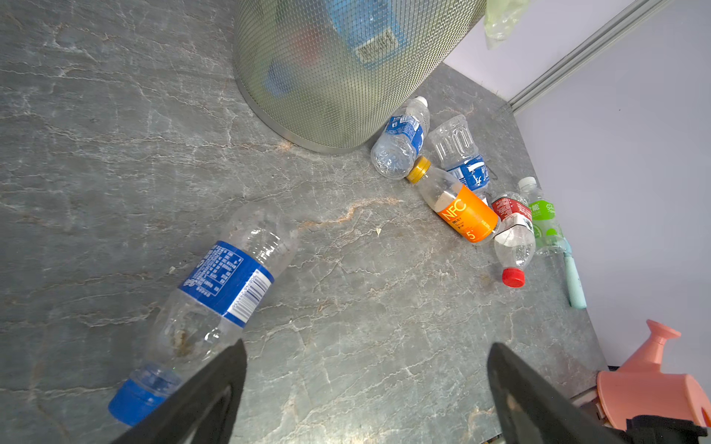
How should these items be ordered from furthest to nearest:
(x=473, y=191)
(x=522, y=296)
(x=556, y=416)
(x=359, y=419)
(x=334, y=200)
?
(x=522, y=296) > (x=473, y=191) > (x=334, y=200) > (x=359, y=419) > (x=556, y=416)

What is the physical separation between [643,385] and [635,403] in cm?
3.3

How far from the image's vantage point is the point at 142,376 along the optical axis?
0.163 meters

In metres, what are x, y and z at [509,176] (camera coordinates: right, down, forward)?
(0.361, -0.095, 0.606)

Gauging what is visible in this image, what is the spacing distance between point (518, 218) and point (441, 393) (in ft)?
0.976

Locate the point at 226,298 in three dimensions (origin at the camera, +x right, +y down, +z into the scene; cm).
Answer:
(-9.7, 5.5, 18.2)

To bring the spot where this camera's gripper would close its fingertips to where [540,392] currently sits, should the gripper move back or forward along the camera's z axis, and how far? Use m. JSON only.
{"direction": "back", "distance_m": 0.025}

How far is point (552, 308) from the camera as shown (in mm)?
497

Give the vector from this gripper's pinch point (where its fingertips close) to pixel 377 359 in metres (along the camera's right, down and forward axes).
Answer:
(0.020, 0.097, 0.185)

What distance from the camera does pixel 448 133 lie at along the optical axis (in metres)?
0.416

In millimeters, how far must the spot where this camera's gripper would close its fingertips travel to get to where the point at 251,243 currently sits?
139

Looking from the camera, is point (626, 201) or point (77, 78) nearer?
point (77, 78)

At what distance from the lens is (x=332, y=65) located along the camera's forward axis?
23.0cm

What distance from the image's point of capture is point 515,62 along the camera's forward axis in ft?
2.323

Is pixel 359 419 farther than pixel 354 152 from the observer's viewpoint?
No

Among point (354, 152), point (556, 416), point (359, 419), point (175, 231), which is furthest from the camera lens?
point (354, 152)

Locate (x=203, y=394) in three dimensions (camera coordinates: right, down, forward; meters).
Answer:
(-0.045, 0.048, 0.073)

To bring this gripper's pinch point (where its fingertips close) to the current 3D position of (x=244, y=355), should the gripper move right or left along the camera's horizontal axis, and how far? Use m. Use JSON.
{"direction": "left", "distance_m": 0.045}

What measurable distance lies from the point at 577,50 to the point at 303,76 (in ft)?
2.754

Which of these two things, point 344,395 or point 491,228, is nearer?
point 344,395

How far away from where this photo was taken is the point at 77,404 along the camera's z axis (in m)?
0.167

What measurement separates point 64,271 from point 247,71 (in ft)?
0.751

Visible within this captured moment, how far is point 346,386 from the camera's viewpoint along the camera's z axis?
25.3 cm

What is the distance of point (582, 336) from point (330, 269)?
574 millimetres

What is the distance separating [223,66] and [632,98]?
88.1 centimetres

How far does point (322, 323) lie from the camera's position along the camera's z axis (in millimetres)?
263

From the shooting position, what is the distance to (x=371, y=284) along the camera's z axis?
0.308m
